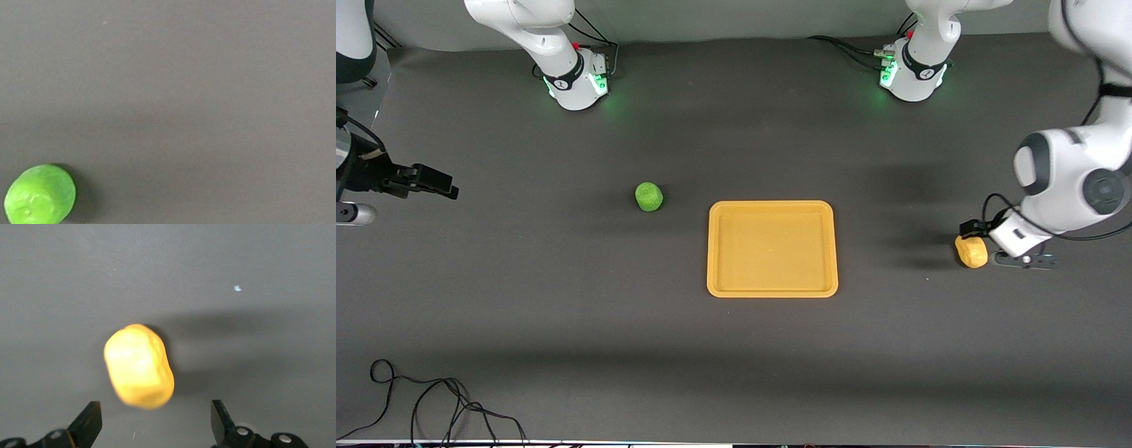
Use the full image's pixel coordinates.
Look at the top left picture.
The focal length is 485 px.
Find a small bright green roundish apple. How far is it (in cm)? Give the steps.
Pixel: (39, 199)
Endpoints: (18, 177), (62, 221)
Size in the image = sqrt((62 - 18)^2 + (221 - 177)^2) = 62 px
Physical size ≈ 7.4 cm
Distance from the camera = focal length * physical size / size in the image = 485 * 7.4 / 62 = 57.9 cm
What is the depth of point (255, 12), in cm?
55.6
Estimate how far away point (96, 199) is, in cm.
62.0
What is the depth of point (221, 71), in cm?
57.4
